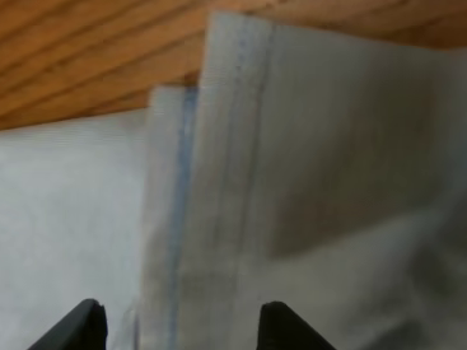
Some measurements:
(1) Exercise: find the lateral displacement from the fingertips to the grey garment at [390, 186]. Answer in a sentence.
Solution: The side offset from the fingertips to the grey garment at [390, 186] works out to 5.8 centimetres right.
(2) how much further forward from the jaw tips to the grey garment at [390, 186]
Answer in a sentence.
Solution: The approach depth from the fingertips to the grey garment at [390, 186] is about 3.0 centimetres.
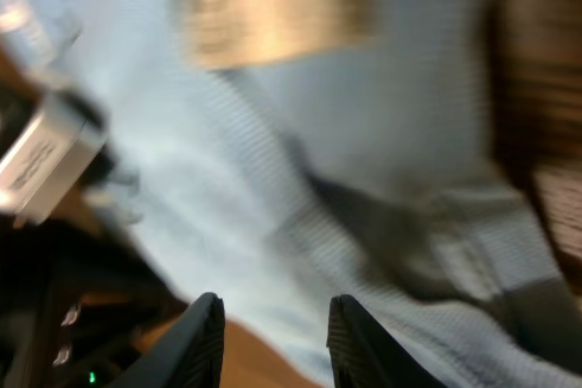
(3) Exercise: find the lateral displacement from the fingertips to the grey garment at [321, 192]. Answer in a sentence.
Solution: The side offset from the fingertips to the grey garment at [321, 192] works out to 1.6 centimetres right.
(4) how much further forward from the jaw tips to the grey garment at [321, 192]
Answer in a sentence.
Solution: The approach depth from the fingertips to the grey garment at [321, 192] is about 4.4 centimetres.
